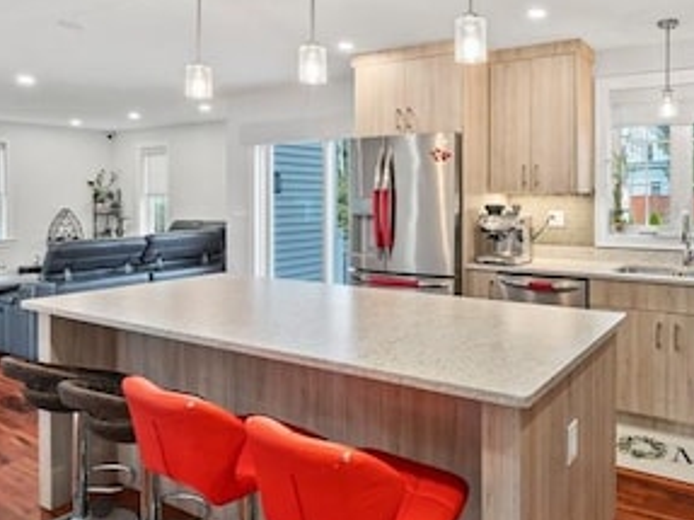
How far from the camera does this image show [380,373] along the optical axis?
1600 mm

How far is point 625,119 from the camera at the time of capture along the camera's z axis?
3826 mm

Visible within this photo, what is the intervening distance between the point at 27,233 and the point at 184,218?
234 cm

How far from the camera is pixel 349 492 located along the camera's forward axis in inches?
56.8

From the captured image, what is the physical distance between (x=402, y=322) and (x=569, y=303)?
5.64 feet

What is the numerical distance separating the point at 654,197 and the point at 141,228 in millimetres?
8327

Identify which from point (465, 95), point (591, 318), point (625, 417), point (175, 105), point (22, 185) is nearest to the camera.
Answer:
point (591, 318)

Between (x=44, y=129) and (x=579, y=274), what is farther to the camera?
(x=44, y=129)

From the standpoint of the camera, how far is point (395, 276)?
4269 millimetres

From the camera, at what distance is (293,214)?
6.92 m

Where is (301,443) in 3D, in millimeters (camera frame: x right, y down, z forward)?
(-79, 417, 1482)

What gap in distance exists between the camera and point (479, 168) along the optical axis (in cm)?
415

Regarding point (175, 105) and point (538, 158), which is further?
point (175, 105)

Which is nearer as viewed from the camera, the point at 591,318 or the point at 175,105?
the point at 591,318

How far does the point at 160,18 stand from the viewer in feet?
13.1

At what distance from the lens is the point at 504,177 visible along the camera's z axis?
13.5 ft

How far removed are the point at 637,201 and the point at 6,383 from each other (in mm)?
4914

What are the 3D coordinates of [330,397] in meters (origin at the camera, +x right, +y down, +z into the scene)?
(-0.02, 0.50, 2.34)

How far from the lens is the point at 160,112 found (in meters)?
8.31

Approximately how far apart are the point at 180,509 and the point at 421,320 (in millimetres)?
1554

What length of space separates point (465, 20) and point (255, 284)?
1.75 m

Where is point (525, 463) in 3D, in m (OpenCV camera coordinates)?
(0.47, 0.51, 1.47)

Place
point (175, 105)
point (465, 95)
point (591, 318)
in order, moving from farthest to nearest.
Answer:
1. point (175, 105)
2. point (465, 95)
3. point (591, 318)
